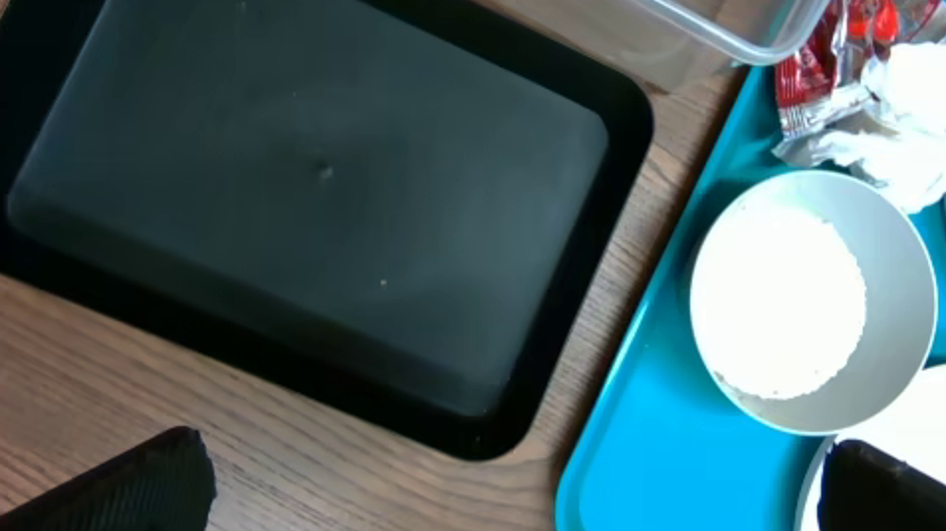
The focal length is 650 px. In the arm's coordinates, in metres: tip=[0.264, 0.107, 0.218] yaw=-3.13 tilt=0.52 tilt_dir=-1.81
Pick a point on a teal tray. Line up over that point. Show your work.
Teal tray: pixel (677, 500)
Going straight down, the gripper lands at: (452, 326)
Offset right in the picture ≈ 0.115 m
Offset up in the picture ≈ -0.089 m
Picture right, in the arm's axes = (cos(yaw), sin(yaw)) = (cos(-3.13), sin(-3.13)) = (-1.000, -0.012)
Picture up, in the arm's axes = (-sin(yaw), cos(yaw)) = (0.012, -1.000)
Move = offset right * picture right + offset up * picture up = 0.115 * (-1.000, -0.012) + (-0.089) * (0.012, -1.000) = (-0.116, 0.088) m
New position = tip + move = (0.264, 0.107) + (-0.116, 0.088) = (0.148, 0.195) m
Length of the move = sqrt((-0.116)^2 + 0.088^2) = 0.146 m
Already lined up (within 0.02 m)? 0.146 >= 0.02, so no
